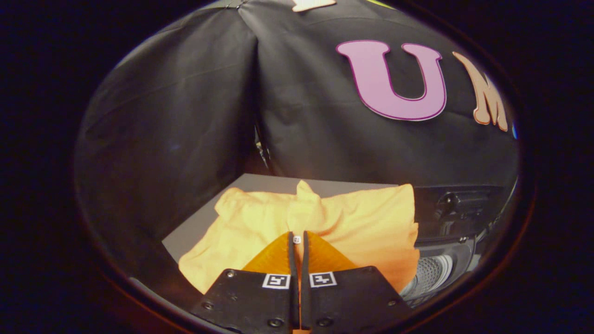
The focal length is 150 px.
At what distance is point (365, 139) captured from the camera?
0.41m

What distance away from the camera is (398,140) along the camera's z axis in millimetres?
360

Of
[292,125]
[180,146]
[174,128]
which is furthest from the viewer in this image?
[292,125]

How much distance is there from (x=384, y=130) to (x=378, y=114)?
52mm

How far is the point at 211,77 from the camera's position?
0.28 m

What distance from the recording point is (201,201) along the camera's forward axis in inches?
14.57

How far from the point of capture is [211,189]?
1.281 ft

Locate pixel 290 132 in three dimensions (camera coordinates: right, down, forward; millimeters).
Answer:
(-34, -161, 510)

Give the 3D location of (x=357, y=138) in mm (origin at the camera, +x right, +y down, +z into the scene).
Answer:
(172, -119, 421)

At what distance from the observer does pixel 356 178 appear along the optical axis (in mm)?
506

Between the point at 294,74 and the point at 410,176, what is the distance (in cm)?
51.7

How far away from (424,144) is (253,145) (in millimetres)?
558

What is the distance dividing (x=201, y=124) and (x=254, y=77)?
0.25 meters

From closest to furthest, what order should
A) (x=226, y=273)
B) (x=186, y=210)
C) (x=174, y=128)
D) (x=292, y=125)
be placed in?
(x=226, y=273), (x=174, y=128), (x=186, y=210), (x=292, y=125)

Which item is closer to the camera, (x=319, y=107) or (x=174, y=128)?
(x=174, y=128)

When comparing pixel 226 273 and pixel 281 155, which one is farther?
pixel 281 155

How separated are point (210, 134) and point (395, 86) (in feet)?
1.67

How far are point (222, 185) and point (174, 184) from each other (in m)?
0.15

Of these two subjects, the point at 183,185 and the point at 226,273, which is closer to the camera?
the point at 226,273

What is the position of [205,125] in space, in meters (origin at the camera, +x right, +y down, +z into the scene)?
(-0.247, -0.145, 0.323)

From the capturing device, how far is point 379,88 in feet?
0.97

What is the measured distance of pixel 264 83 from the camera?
1.367 feet

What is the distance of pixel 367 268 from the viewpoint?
0.209ft
